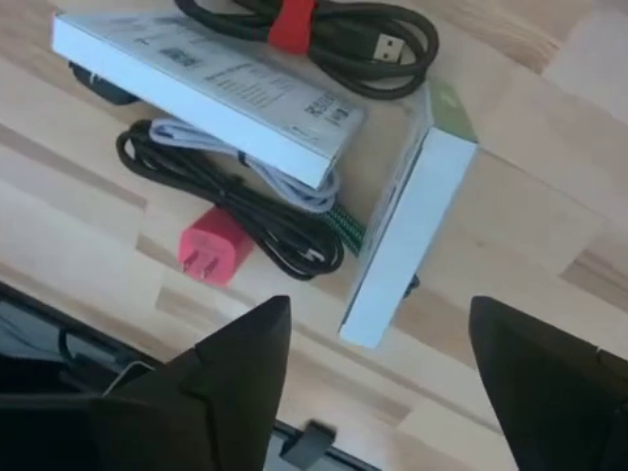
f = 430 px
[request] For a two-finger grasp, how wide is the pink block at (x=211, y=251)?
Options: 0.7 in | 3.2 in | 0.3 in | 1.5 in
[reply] 1.5 in
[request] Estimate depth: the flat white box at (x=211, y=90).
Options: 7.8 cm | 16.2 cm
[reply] 16.2 cm
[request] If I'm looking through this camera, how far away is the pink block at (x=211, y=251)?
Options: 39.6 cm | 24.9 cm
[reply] 24.9 cm
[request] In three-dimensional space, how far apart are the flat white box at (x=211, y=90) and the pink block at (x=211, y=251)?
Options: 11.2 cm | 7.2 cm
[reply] 11.2 cm
